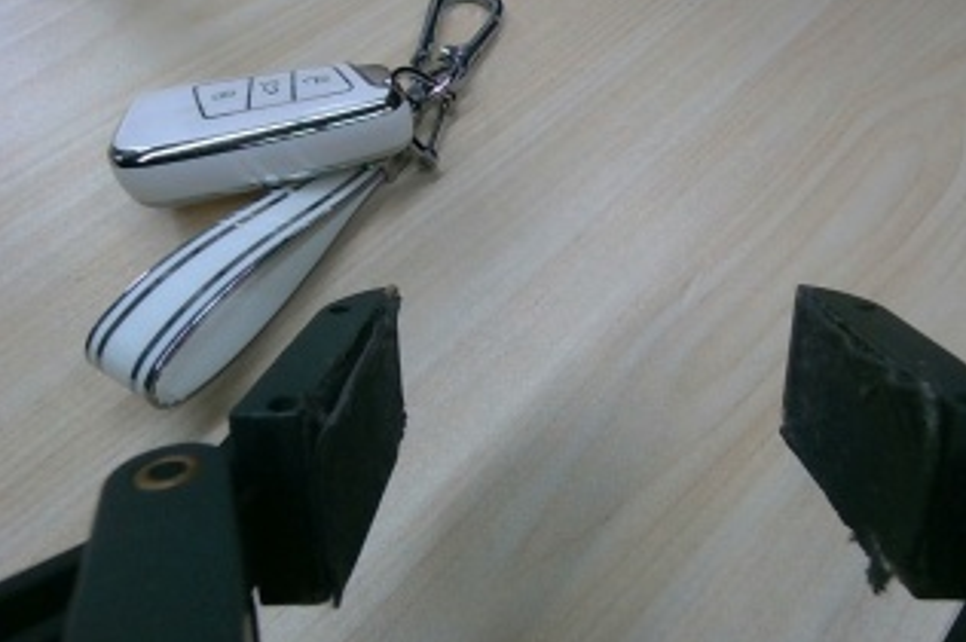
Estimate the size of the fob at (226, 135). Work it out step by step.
True span ≈ 6.6 cm
Opposite edges: (110, 158), (404, 102)
Span in pixels = sqrt((404 - 110)^2 + (158 - 102)^2) = 299 px
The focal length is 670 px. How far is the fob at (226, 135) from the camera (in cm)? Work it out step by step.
Distance = focal length * true span / span in pixels = 670 * 6.6 / 299 = 14.8 cm
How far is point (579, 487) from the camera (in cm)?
13.5
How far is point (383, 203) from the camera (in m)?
0.17
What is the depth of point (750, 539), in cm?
13.1
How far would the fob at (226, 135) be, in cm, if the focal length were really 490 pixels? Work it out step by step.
Distance = focal length * true span / span in pixels = 490 * 6.6 / 299 = 10.8 cm
